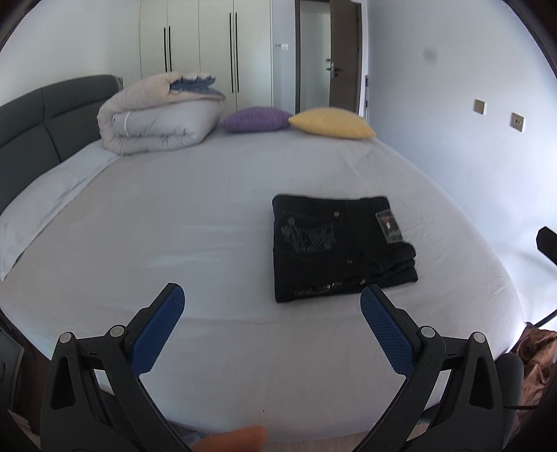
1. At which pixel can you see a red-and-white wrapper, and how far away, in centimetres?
I'd need a view that shows the red-and-white wrapper, and this one doesn't.
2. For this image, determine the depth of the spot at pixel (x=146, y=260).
About 34.6 cm.
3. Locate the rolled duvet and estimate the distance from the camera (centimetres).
(x=157, y=115), 87.4 cm
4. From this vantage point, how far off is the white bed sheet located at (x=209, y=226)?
About 41.8 cm.
